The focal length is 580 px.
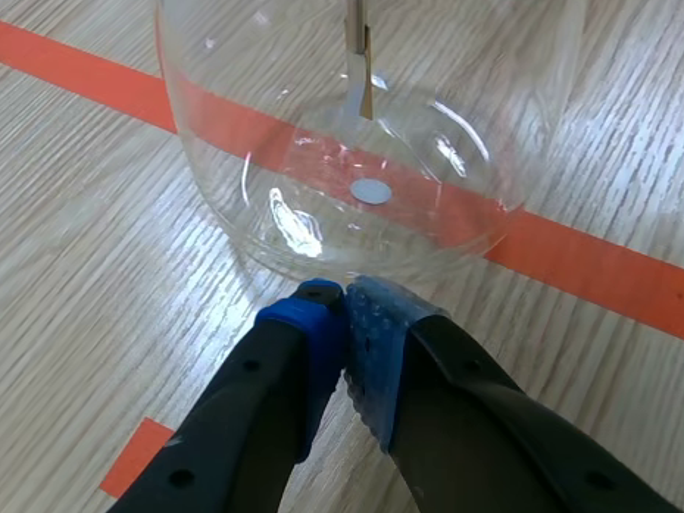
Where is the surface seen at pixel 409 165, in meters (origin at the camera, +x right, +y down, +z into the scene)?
(0.020, -0.027, 0.178)

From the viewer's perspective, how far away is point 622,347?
144 mm

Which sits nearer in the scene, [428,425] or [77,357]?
[428,425]

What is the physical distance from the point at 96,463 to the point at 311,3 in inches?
7.16

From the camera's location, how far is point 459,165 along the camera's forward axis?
0.580 feet

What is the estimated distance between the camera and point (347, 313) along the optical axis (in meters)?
0.12

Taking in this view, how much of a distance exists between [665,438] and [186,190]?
0.14 meters

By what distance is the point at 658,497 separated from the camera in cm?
6.5

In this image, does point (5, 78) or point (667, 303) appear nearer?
point (667, 303)

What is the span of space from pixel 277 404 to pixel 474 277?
8.6 cm

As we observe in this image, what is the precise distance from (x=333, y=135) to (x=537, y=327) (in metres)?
0.09

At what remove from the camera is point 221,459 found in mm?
68

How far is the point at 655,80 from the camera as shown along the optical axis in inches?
7.55

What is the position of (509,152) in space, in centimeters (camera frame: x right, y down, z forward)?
(5.0, -3.1, 17.9)

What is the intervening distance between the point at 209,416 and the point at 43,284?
115mm

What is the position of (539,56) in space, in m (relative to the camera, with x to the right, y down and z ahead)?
(0.066, -0.067, 0.202)

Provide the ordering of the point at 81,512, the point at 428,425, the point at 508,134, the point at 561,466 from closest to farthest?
the point at 561,466 < the point at 428,425 < the point at 81,512 < the point at 508,134

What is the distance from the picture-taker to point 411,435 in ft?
0.34

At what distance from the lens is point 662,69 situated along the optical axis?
0.637 ft

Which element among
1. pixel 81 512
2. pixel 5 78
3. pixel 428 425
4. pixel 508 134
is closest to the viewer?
pixel 428 425

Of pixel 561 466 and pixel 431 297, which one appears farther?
pixel 431 297

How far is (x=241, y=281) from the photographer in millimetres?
162

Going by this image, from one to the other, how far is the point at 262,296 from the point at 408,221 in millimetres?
46
